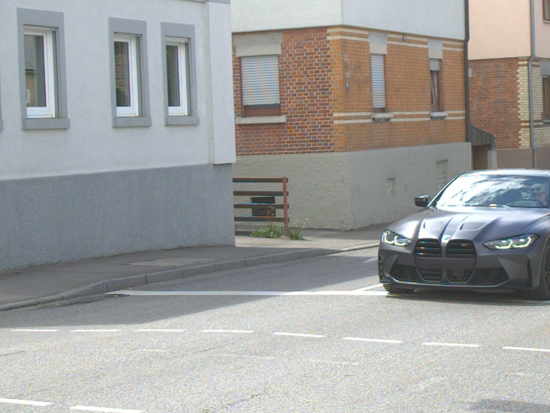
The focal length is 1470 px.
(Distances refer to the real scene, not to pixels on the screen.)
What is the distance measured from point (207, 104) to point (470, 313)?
424 inches

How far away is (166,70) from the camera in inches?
928

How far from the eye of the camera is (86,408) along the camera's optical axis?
29.7 ft

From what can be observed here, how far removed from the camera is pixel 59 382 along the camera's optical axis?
10154 mm

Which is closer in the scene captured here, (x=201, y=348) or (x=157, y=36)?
(x=201, y=348)

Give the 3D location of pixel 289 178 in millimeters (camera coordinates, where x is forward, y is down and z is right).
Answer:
(31721, -611, 303)

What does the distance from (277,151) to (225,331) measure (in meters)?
18.7

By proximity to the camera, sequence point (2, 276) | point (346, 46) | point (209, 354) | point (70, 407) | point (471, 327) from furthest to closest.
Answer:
point (346, 46)
point (2, 276)
point (471, 327)
point (209, 354)
point (70, 407)

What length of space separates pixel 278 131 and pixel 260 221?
11.0 feet

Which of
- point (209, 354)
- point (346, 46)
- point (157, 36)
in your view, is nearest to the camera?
point (209, 354)

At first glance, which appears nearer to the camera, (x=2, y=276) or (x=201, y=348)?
(x=201, y=348)

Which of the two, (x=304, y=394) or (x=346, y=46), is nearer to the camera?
(x=304, y=394)

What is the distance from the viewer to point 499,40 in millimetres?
45072

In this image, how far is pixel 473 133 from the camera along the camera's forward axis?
126 feet

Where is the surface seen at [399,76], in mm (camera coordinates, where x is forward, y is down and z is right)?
(33435, -2944, 2826)

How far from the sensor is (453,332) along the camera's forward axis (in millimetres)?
13247

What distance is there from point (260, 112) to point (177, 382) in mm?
22121

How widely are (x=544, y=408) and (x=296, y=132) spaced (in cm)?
2277

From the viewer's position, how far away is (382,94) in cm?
3247

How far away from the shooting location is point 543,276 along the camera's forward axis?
15.6 meters

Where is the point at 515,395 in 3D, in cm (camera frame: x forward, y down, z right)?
(957, 122, 156)

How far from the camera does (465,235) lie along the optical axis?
15769mm

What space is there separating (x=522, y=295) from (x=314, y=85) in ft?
53.1
